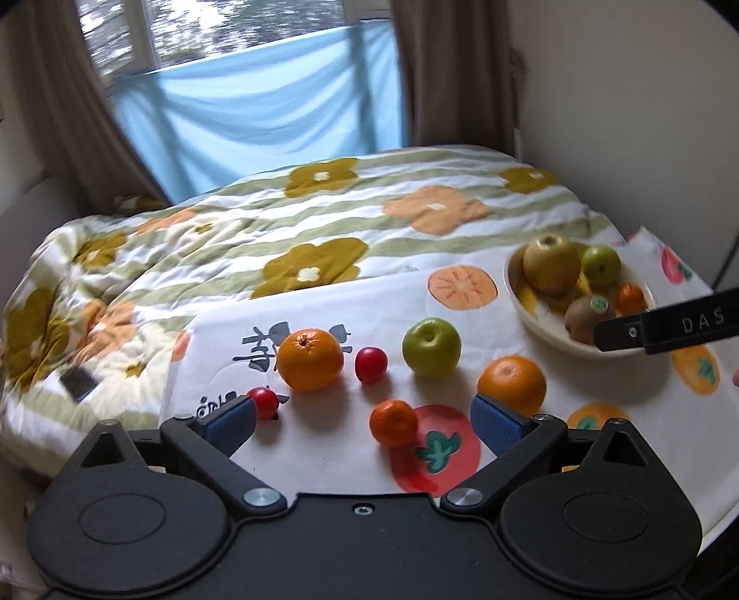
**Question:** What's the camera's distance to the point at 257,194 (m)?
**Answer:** That's 1.137 metres.

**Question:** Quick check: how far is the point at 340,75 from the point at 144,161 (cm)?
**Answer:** Somewhere around 99.7 centimetres.

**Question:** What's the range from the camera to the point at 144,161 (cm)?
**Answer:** The point at 144,161 sits about 126.5 centimetres away.

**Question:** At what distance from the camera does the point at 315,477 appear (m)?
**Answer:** 0.258 metres or so.

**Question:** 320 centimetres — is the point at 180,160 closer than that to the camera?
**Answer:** yep

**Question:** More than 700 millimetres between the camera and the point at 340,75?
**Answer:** yep

